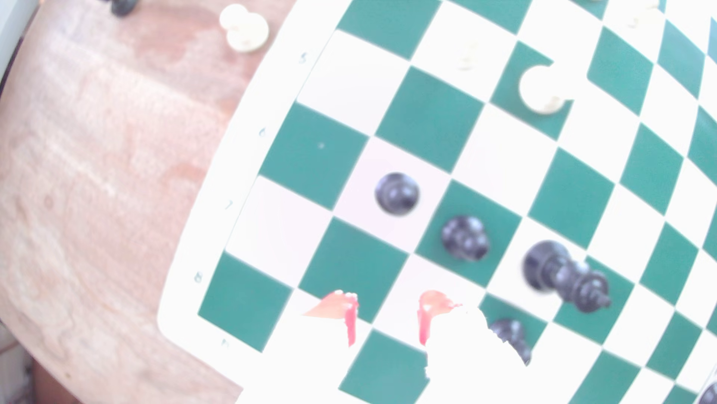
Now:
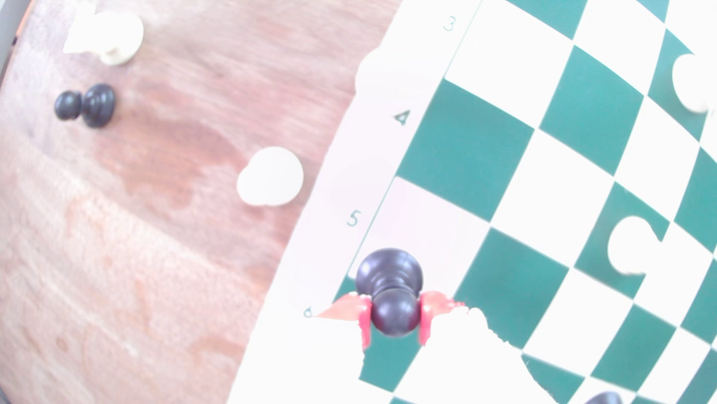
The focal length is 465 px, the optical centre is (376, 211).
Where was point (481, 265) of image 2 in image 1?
[400, 94]
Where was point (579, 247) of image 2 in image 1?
[486, 87]
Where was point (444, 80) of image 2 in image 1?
out of view
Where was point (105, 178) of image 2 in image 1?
[121, 48]
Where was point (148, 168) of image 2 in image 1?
[156, 37]
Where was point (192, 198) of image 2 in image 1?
[184, 54]
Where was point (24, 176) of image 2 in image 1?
[51, 61]
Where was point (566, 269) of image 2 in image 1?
[476, 104]
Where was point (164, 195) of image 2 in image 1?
[164, 54]
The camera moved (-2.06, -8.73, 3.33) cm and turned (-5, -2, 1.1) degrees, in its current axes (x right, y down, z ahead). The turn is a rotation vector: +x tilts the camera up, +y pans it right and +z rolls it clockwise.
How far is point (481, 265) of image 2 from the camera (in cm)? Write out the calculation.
In image 1: (400, 94)
Lens distortion: small
With the camera's turn undone = (400, 94) rotated by (5, 2, -1.1) degrees = (414, 49)
Shift in y = 49 − 265 = -216 px
Pixels from centre = 49 − 211 = -162 px
Depth = (focal length × move down − pixels from centre × move ahead) ÷ shift = (465 × (-8.73) − (-162) × 3.33) ÷ (-216) = (-4059.45 − (-539.46)) ÷ (-216) = -3519.99 ÷ (-216) = 16.3 cm
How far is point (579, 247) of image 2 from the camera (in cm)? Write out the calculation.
In image 1: (486, 87)
Lens distortion: too large to triangulate
Depth ≈ 15.6 cm
